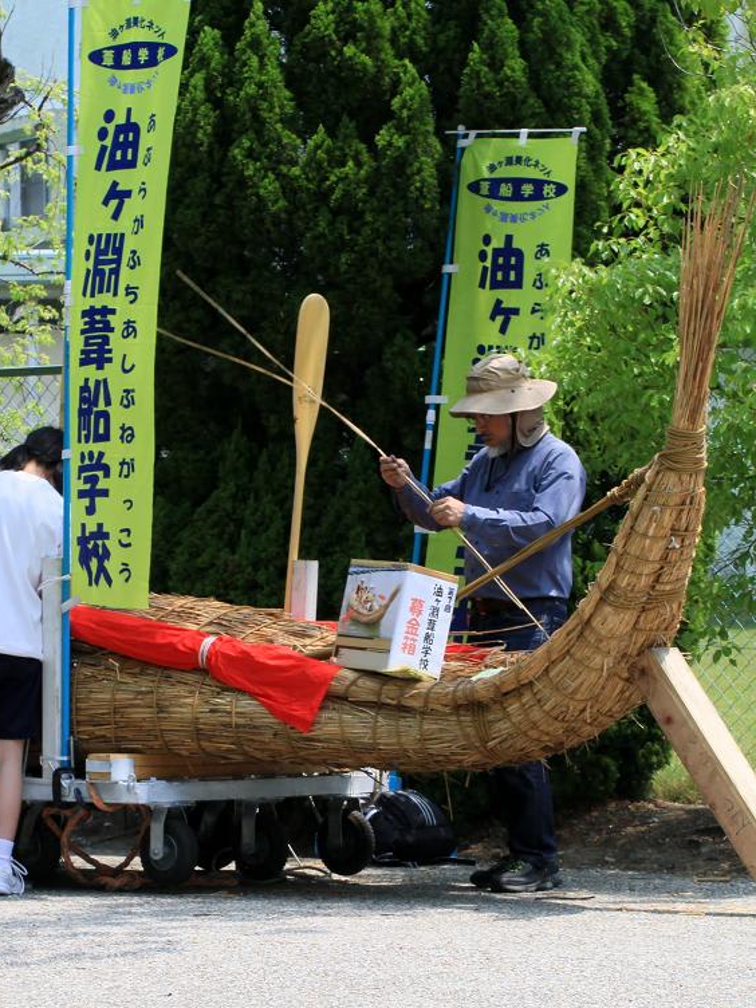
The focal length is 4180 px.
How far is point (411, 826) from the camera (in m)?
14.828
